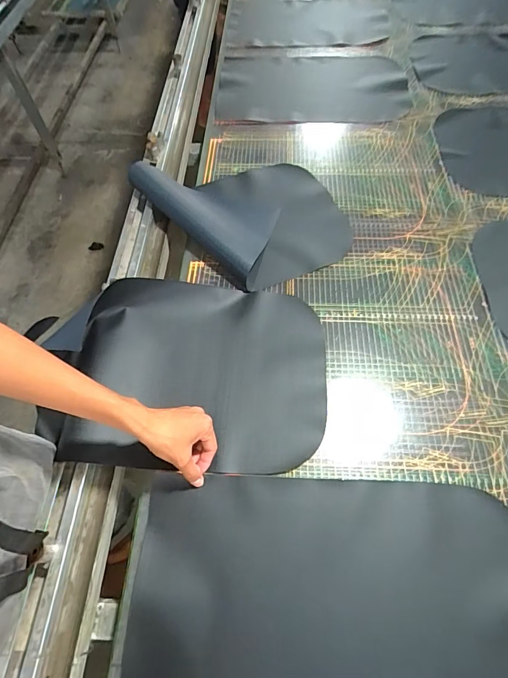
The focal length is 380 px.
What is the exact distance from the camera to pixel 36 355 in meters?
0.41

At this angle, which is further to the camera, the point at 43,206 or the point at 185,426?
the point at 43,206

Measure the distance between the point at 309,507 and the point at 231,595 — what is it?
0.15m

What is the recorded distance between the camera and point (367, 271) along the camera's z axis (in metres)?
0.74

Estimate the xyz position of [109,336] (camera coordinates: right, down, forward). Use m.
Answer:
(-0.242, -0.005, 0.643)

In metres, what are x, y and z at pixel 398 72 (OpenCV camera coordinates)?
(0.431, -0.796, 1.147)

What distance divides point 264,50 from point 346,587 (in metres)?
1.44

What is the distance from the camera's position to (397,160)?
93.7 cm

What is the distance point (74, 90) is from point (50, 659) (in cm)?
265.4

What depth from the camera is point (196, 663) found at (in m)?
0.46

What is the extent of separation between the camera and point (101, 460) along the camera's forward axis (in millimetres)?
546

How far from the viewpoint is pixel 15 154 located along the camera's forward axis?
1950mm

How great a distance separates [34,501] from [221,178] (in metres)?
0.74

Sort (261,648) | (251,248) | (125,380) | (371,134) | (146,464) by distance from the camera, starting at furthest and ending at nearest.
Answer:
1. (371,134)
2. (251,248)
3. (125,380)
4. (146,464)
5. (261,648)

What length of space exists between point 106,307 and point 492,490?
65.3 centimetres

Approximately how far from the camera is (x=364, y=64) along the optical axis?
3.871 feet

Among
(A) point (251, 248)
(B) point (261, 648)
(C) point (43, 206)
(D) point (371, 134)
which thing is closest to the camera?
(B) point (261, 648)

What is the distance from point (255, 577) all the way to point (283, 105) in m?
1.13

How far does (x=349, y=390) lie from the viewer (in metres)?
0.61

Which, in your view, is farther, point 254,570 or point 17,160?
point 17,160

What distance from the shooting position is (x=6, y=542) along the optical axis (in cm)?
37.5

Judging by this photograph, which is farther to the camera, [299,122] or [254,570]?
[299,122]

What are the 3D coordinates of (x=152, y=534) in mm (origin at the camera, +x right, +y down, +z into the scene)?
(-138, 265, 520)
